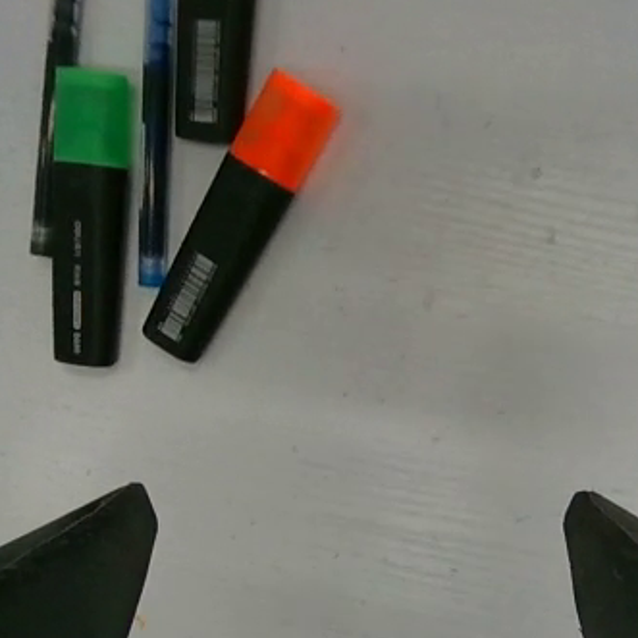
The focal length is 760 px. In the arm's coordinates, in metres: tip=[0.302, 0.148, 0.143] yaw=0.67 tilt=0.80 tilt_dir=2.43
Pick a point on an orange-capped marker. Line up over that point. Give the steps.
Orange-capped marker: pixel (288, 126)
Where the gripper would land: (439, 434)
Gap right in the picture ~ -0.050 m
Gap up in the picture ~ 0.104 m
Picture right, in the arm's axes = (cos(yaw), sin(yaw)) = (cos(0.67), sin(0.67)) = (0.784, 0.621)
Picture up, in the arm's axes = (-sin(yaw), cos(yaw)) = (-0.621, 0.784)
Move = gap right * picture right + gap up * picture up = -0.050 * (0.784, 0.621) + 0.104 * (-0.621, 0.784) = (-0.104, 0.050) m
Target = tip + move = (0.302, 0.148) + (-0.104, 0.050) = (0.198, 0.198) m
Length of the move = sqrt((-0.104)**2 + 0.050**2) = 0.115 m
Lined up before moving (within 0.02 m)? 0.115 >= 0.02, so no
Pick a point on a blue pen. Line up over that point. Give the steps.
Blue pen: pixel (160, 133)
Where the gripper would land: (439, 434)
Gap right in the picture ~ -0.101 m
Gap up in the picture ~ 0.107 m
Picture right, in the arm's axes = (cos(yaw), sin(yaw)) = (cos(0.67), sin(0.67)) = (0.784, 0.621)
Picture up, in the arm's axes = (-sin(yaw), cos(yaw)) = (-0.621, 0.784)
Move = gap right * picture right + gap up * picture up = -0.101 * (0.784, 0.621) + 0.107 * (-0.621, 0.784) = (-0.146, 0.021) m
Target = tip + move = (0.302, 0.148) + (-0.146, 0.021) = (0.156, 0.169) m
Length of the move = sqrt((-0.146)**2 + 0.021**2) = 0.148 m
Lined up before moving (within 0.02 m)? 0.148 >= 0.02, so no
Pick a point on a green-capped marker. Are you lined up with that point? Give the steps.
Green-capped marker: pixel (91, 178)
Where the gripper would land: (439, 434)
Gap right in the picture ~ -0.122 m
Gap up in the picture ~ 0.089 m
Picture right, in the arm's axes = (cos(yaw), sin(yaw)) = (cos(0.67), sin(0.67)) = (0.784, 0.621)
Picture up, in the arm's axes = (-sin(yaw), cos(yaw)) = (-0.621, 0.784)
Move = gap right * picture right + gap up * picture up = -0.122 * (0.784, 0.621) + 0.089 * (-0.621, 0.784) = (-0.151, -0.006) m
Target = tip + move = (0.302, 0.148) + (-0.151, -0.006) = (0.151, 0.142) m
Length of the move = sqrt((-0.151)**2 + (-0.006)**2) = 0.151 m
Lined up (within 0.02 m)? 0.151 >= 0.02, so no
